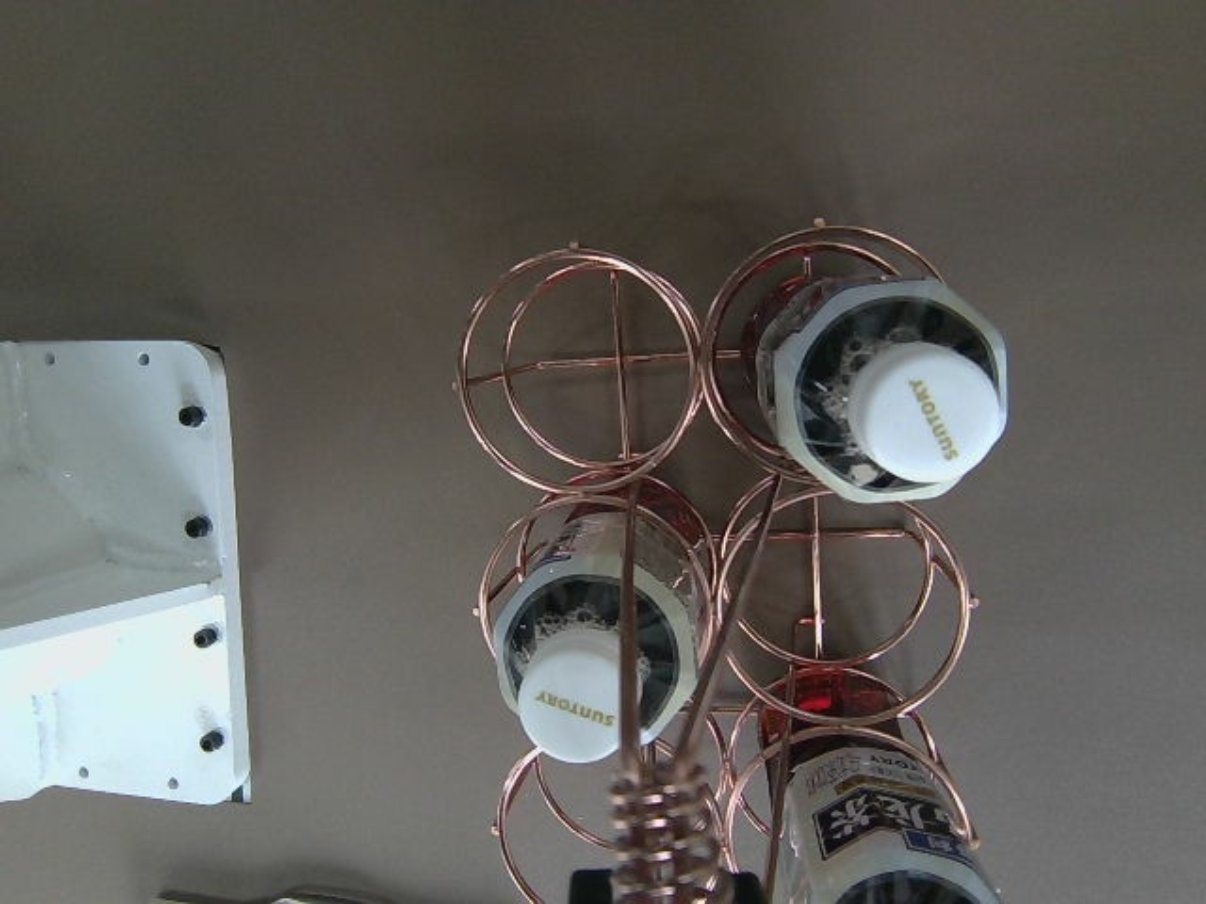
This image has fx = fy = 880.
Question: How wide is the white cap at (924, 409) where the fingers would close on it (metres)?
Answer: 0.033 m

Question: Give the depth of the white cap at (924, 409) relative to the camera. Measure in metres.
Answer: 0.195 m

